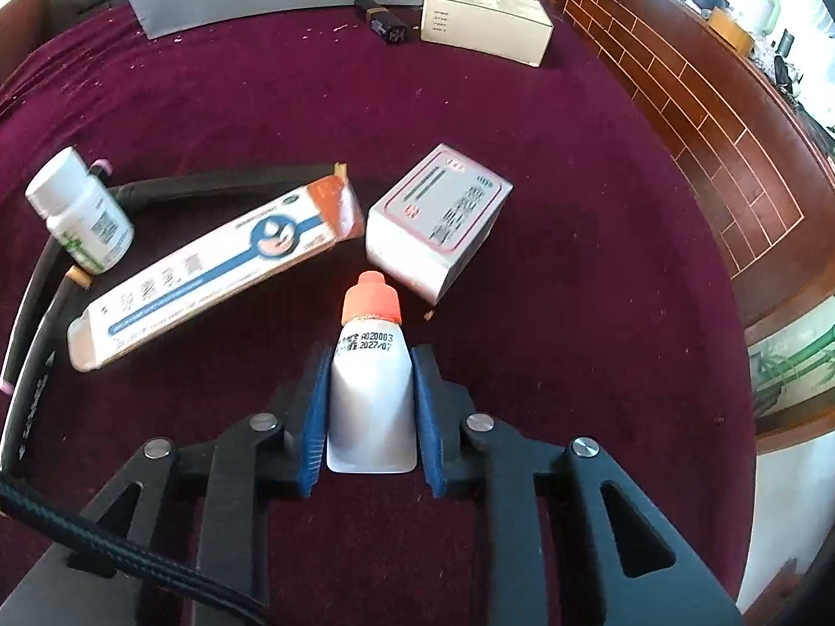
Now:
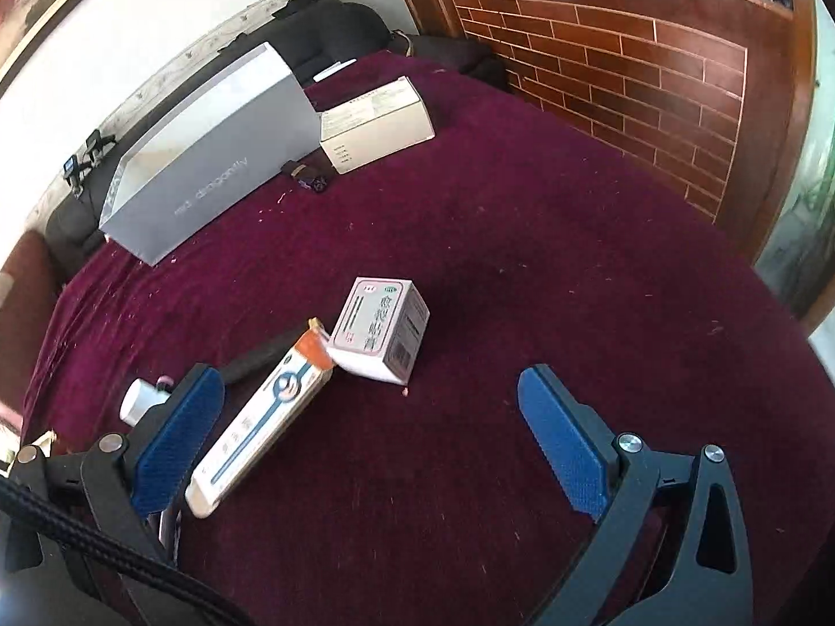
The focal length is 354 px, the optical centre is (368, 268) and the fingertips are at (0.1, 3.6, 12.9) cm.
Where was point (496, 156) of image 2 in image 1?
[599, 126]
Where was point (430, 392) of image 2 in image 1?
[456, 332]
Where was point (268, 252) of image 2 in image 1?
[300, 73]
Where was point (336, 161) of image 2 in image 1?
[427, 24]
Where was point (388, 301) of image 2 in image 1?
[479, 194]
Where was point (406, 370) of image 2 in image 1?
[443, 291]
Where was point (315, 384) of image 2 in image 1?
[318, 250]
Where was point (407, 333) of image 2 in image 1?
[473, 248]
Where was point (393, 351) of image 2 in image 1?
[461, 261]
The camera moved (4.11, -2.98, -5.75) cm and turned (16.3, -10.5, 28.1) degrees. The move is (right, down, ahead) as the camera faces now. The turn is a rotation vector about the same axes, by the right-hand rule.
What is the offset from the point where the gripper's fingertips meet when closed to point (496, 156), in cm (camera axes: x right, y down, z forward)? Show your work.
Same point in image 1: (599, 126)
Lens distortion: too large to triangulate
Depth: about 25.6 cm
Right of the camera: about 10.1 cm
Down from the camera: about -8.8 cm
From the fingertips = (right, down, depth) - fingertips = (10.1, -8.8, 25.6) - (0.1, 3.6, 12.9) = (10.0, -12.4, 12.7) cm
Between the fingers? no
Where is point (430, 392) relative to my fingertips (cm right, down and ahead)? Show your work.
Same point in image 1: (456, 332)
Lens distortion: small
Corrected for the turn = (456, 332) rotated by (-16.3, 10.5, -28.1) degrees = (588, 373)
Disparity in x = 588 - 430 = 158 px
Pixels from centre = 588 - 368 = 220 px
Depth = (focal length * move right - pixels from centre * move ahead) / disparity = (354 * 4.11 - 220 * (-5.75)) / 158 = (1454.94 - (-1265)) / 158 = 2719.94 / 158 = 17.2 cm
Right of the camera: about 3.2 cm
Down from the camera: about 6.4 cm
From the fingertips = (right, down, depth) - fingertips = (3.2, 6.4, 17.2) - (0.1, 3.6, 12.9) = (3.1, 2.8, 4.3) cm
Between the fingers? no
